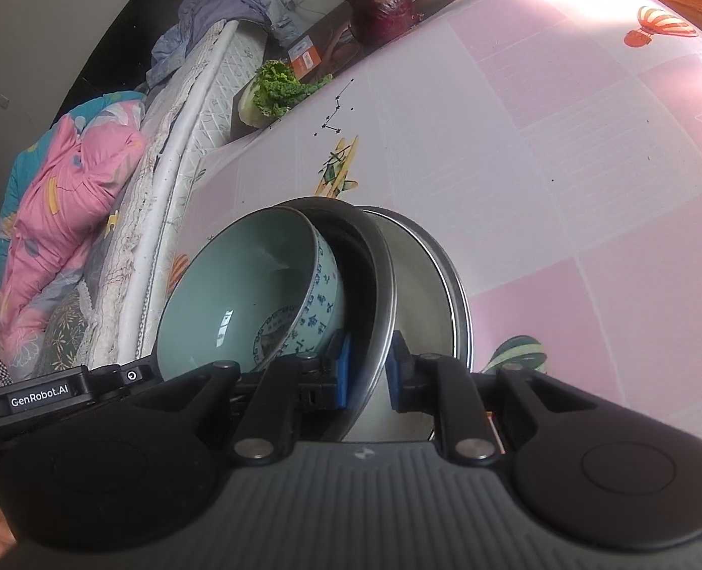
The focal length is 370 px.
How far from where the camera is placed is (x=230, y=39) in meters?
1.02

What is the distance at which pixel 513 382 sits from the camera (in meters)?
0.08

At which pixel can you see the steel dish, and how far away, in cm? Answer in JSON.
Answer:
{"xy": [435, 295], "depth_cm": 17.2}

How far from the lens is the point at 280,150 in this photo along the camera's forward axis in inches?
16.16

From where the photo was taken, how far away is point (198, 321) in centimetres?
20.8

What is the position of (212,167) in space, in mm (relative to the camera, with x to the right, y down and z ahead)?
(-229, -187, 564)

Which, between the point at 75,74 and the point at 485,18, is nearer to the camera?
the point at 485,18

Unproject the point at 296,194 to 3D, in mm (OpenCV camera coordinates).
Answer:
(-53, -87, 355)

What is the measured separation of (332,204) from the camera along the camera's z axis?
181mm

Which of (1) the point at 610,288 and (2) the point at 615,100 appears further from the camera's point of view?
(2) the point at 615,100

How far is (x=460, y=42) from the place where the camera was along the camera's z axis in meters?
0.29

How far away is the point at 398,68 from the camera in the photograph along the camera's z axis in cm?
33.6

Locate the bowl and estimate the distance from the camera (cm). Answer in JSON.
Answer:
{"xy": [248, 295], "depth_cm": 21.3}

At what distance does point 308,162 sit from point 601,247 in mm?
286

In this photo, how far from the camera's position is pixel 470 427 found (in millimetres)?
65

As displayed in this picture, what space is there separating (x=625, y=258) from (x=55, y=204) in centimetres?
96.1

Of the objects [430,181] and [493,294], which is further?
[430,181]

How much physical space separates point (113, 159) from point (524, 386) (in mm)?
936
